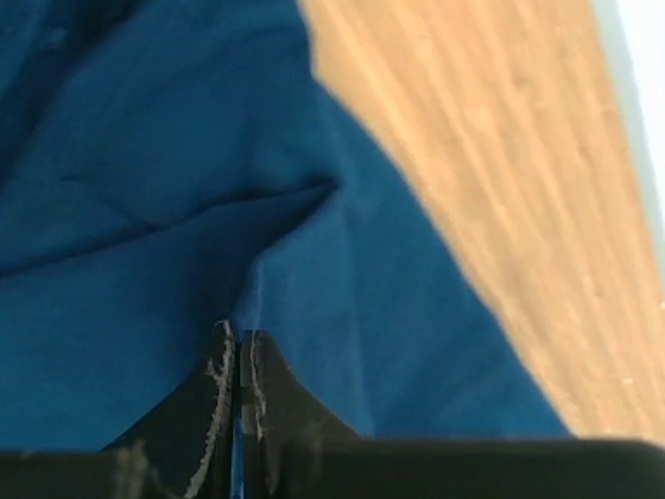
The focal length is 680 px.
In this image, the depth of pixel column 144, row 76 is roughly 16.1 cm.
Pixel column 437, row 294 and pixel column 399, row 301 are 2.1 cm apart.
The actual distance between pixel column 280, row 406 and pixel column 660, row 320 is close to 43.6 cm.
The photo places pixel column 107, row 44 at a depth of 14.8 cm.
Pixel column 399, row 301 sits 26.4 cm from the camera.
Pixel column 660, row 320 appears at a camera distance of 47.3 cm.
